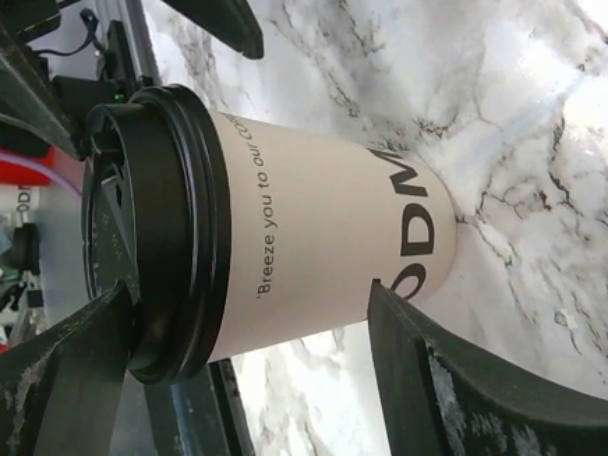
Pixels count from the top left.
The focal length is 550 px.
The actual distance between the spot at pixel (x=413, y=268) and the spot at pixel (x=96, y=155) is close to 4.3 in.
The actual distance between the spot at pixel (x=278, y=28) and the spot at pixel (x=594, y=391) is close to 9.1 in.
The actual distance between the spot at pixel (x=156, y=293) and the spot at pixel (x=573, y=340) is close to 5.0 in.
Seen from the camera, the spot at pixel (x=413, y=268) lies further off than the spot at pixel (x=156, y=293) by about 2.3 in.
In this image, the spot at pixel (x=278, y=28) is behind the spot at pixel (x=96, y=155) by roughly 5.6 in.
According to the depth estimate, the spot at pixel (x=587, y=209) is 6.6 in from the camera.
